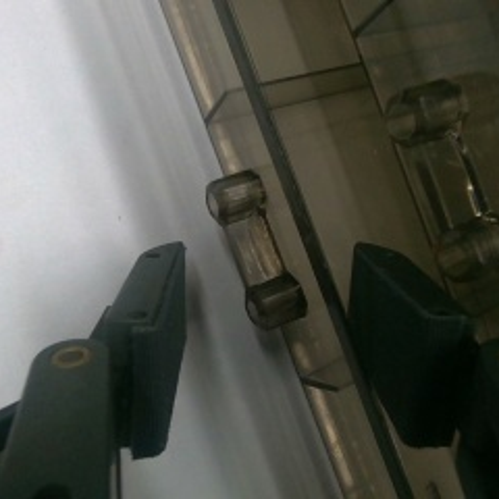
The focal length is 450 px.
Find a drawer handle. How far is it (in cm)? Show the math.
Position in the image: (256, 250)
Edges: (227, 174), (282, 323)
Apparent size = √((282 - 227)² + (323 - 174)²) = 159 px
Actual size ≈ 3.4 cm
Depth = focal length × actual size / apparent size = 450 × 3.4 / 159 = 9.6 cm
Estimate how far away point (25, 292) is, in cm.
10.2
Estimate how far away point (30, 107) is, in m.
0.108
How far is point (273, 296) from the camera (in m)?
0.095
